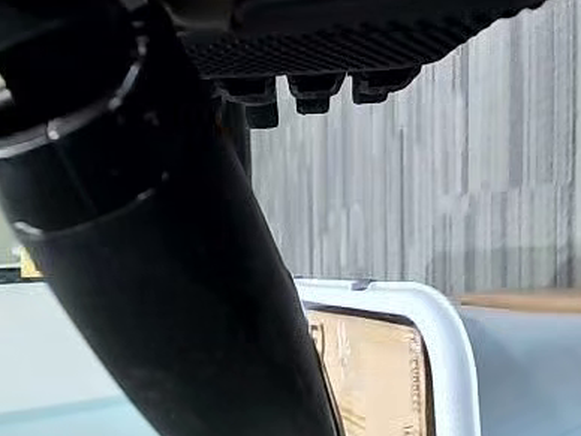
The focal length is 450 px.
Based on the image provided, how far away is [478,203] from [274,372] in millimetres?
924

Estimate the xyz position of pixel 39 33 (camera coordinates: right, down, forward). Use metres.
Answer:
(-0.026, -0.019, 0.047)

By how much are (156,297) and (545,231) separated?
852 millimetres

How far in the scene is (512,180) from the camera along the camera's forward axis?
0.847 metres

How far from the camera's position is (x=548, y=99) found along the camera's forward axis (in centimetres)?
78.8

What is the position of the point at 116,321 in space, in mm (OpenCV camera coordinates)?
(-24, 14, 60)

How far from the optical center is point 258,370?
0.235ft

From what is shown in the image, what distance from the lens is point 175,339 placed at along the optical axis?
63 mm

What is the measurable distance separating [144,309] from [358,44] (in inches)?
1.93

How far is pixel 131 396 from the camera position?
0.070 m

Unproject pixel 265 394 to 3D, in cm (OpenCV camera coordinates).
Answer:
(-0.4, 3.0, 7.4)

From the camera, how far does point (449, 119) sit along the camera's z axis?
0.994 metres

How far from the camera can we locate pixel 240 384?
7.1cm

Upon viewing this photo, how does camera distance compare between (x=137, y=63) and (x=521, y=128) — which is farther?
(x=521, y=128)

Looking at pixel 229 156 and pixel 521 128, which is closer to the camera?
pixel 229 156

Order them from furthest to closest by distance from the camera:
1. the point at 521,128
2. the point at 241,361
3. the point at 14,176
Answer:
1. the point at 521,128
2. the point at 241,361
3. the point at 14,176

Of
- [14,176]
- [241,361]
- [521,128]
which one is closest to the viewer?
[14,176]

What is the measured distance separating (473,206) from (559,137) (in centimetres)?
20.5

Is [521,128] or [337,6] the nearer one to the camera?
[337,6]

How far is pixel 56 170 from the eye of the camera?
0.049 metres

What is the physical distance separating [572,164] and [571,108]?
0.290 feet

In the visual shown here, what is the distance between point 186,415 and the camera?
71 millimetres
